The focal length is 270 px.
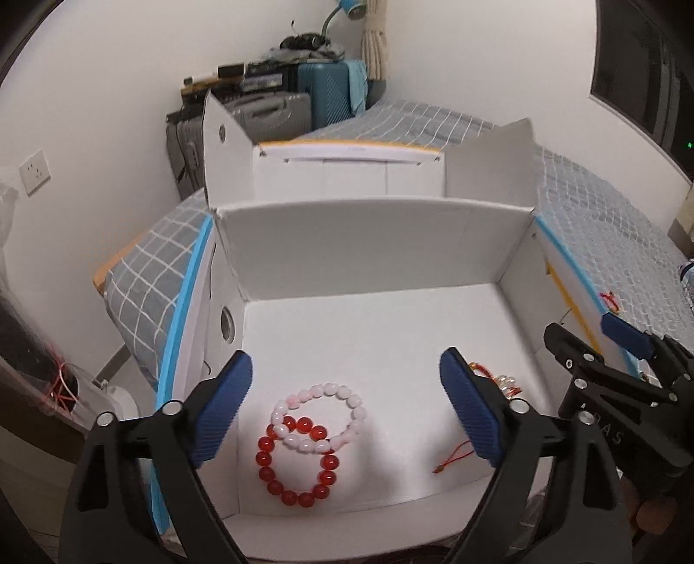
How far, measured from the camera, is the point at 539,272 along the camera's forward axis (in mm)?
244

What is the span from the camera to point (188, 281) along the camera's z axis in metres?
0.15

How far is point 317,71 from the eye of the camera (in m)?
0.71

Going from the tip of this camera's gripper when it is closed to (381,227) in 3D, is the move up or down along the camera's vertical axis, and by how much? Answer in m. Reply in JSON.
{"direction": "up", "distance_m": 0.088}

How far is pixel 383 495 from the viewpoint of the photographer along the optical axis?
16.5 centimetres

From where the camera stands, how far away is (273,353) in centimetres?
25.0

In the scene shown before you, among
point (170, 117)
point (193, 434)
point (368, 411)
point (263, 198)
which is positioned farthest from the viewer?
point (170, 117)

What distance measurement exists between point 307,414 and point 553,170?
45.25 inches

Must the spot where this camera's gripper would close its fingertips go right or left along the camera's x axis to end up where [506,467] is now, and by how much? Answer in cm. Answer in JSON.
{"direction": "right", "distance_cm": 3.9}

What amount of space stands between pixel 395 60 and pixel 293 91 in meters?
0.57

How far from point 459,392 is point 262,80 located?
948 mm

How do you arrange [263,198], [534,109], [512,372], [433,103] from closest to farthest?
[512,372] → [263,198] → [534,109] → [433,103]

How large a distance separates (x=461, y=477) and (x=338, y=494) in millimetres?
107

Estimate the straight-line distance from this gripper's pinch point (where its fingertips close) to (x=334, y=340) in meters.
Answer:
0.14

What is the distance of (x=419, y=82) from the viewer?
37.27 inches

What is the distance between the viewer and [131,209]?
60.7cm

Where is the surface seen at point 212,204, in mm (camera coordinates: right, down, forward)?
(-113, -69, 200)

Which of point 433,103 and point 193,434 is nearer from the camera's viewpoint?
point 193,434

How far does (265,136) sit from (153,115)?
37.9cm

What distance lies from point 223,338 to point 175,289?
0.13 meters

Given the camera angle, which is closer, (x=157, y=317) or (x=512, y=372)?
(x=512, y=372)

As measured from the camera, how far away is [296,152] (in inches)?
15.73

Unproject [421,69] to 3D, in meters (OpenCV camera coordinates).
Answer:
(0.350, -0.993, 0.894)

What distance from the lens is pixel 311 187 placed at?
0.42 meters

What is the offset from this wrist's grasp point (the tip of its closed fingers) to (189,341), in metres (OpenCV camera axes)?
(-0.094, -0.001, 0.008)

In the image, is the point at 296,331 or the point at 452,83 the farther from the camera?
the point at 452,83

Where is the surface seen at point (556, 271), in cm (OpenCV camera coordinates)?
(22.1, -1.4, 21.6)
